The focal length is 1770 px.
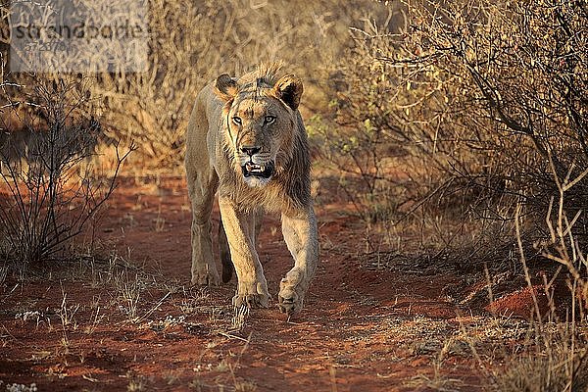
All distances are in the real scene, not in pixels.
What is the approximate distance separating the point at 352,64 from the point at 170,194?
4.86 m

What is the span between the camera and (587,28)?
36.1ft

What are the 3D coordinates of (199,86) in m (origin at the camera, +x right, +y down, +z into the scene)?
(-1.32, -1.53, 24.80)

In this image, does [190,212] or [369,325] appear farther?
[190,212]

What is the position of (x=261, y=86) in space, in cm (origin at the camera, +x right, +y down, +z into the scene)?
(-22, -73, 1179)

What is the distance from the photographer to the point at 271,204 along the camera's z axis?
11.8m

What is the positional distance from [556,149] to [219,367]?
179 inches

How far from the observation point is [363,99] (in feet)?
59.3

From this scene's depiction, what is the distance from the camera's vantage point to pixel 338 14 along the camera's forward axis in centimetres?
3191

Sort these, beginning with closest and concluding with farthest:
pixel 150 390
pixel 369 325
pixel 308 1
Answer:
pixel 150 390
pixel 369 325
pixel 308 1

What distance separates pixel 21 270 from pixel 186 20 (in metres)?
11.2

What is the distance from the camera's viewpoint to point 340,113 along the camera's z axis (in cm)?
1889

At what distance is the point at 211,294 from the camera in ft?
41.8

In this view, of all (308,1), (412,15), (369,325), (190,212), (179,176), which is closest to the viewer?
(369,325)

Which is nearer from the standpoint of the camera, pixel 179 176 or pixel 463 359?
pixel 463 359

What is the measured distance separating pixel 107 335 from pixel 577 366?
10.2 feet

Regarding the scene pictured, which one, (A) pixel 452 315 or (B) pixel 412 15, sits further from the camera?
(B) pixel 412 15

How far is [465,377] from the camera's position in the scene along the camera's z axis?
8.60m

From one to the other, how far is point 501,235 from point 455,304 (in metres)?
2.02

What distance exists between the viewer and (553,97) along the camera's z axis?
12391 mm

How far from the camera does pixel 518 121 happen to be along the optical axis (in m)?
12.7

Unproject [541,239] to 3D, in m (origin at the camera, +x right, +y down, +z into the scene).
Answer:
(1.65, 0.29, 11.81)

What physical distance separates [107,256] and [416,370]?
22.1ft
